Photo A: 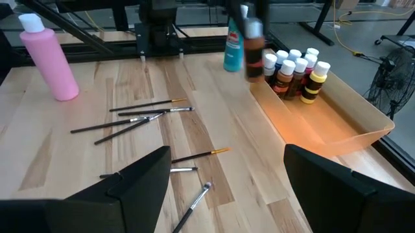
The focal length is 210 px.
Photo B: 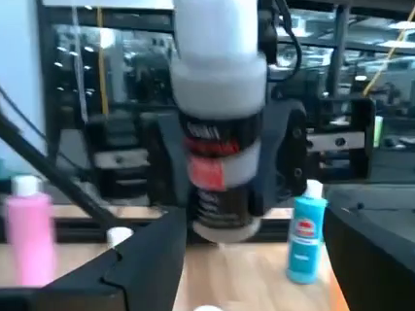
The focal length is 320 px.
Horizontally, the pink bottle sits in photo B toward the left.
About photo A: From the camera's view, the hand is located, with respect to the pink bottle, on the right.
